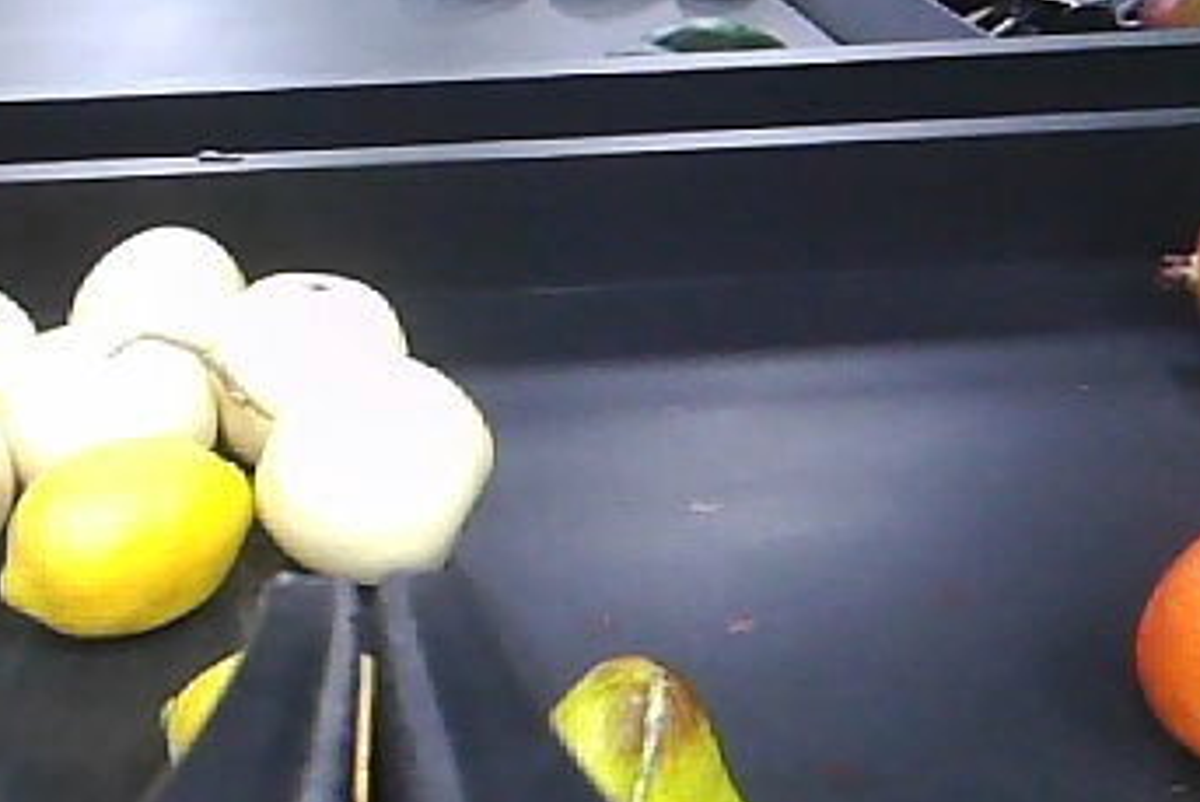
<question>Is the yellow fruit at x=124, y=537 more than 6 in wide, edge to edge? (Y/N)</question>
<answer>N</answer>
